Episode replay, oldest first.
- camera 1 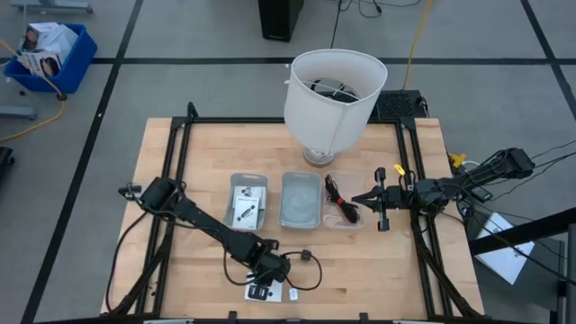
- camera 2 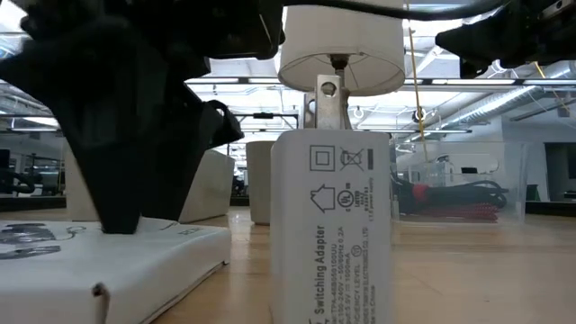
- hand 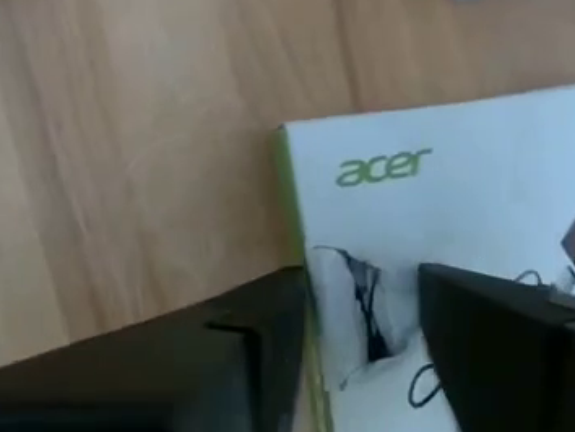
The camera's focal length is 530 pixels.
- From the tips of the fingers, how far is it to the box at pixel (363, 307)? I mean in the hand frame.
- Approx. 1.6 cm
